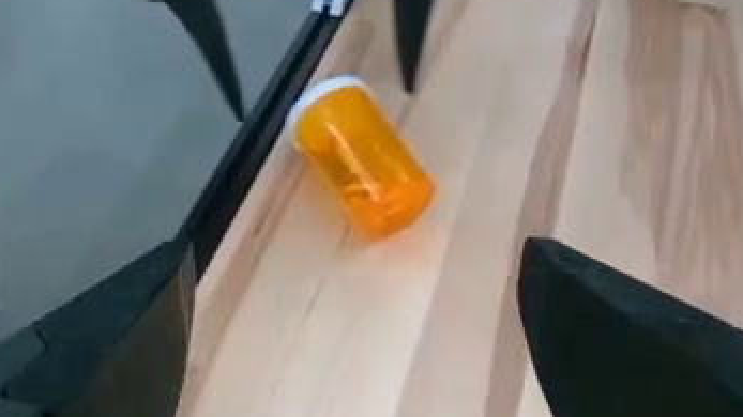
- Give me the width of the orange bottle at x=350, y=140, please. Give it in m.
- 0.037 m.
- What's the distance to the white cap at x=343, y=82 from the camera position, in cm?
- 32.2 cm.
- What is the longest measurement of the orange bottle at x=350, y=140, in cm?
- 7.6 cm.
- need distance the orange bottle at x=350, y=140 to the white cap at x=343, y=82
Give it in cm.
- 3.1 cm.
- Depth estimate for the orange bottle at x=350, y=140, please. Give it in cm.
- 30.7 cm.
